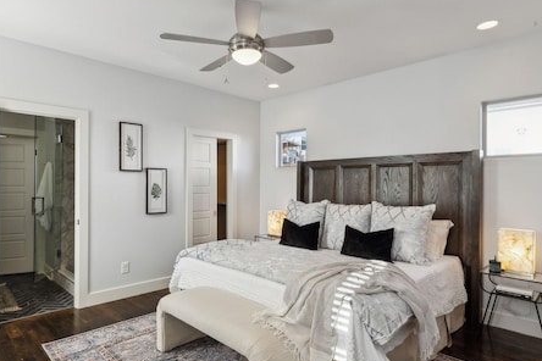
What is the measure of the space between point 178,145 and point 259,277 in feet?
8.59

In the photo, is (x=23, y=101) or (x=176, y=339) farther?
(x=23, y=101)

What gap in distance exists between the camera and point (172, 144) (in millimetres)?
4529

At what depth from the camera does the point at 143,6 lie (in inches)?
106

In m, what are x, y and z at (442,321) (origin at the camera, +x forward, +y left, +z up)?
(2.93, -1.46, -1.22)

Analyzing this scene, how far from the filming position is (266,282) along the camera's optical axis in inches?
101

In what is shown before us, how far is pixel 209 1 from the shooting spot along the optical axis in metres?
2.62

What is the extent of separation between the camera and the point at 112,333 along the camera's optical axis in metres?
2.99

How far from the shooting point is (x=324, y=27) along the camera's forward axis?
3074 millimetres

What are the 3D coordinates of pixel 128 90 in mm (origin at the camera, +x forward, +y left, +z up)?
(4083, 1792, 1121)

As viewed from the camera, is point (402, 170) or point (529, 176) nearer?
point (529, 176)

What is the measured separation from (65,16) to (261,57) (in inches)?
69.3

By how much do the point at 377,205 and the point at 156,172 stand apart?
2783mm

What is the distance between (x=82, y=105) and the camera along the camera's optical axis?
3664mm

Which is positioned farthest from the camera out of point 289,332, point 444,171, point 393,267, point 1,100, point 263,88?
point 263,88

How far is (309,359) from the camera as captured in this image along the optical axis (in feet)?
6.60

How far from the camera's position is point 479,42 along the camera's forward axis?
138 inches

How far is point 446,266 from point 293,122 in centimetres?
300

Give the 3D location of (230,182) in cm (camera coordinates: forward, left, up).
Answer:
(537, 68, -3)

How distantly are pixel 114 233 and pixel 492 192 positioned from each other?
4.19 meters

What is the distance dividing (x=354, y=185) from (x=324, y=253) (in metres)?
1.28

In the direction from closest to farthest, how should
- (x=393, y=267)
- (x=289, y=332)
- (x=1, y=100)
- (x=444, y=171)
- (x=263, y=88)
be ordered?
(x=289, y=332) < (x=393, y=267) < (x=1, y=100) < (x=444, y=171) < (x=263, y=88)

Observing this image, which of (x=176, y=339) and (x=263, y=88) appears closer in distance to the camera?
(x=176, y=339)
